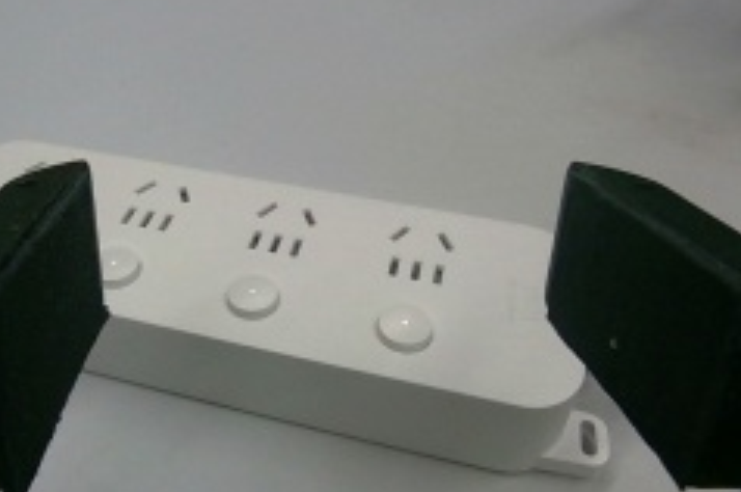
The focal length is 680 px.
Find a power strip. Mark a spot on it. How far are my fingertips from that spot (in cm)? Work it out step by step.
Where the fingertips would meet: at (340, 249), depth ≈ 11.2 cm
Power strip: at (337, 312), depth ≈ 18.4 cm
Ahead = object depth - fingertip depth = 18.4 - 11.2 = 7.2 cm
Right of the fingertips ≈ 0.6 cm
Down from the fingertips ≈ 1.9 cm
Total distance = √(ahead² + right² + down²) = √(7.2² + 0.6² + 1.9²) = 7.5 cm
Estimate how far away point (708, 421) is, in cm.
7.8
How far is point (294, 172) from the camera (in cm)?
28.0
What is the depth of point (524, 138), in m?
0.294
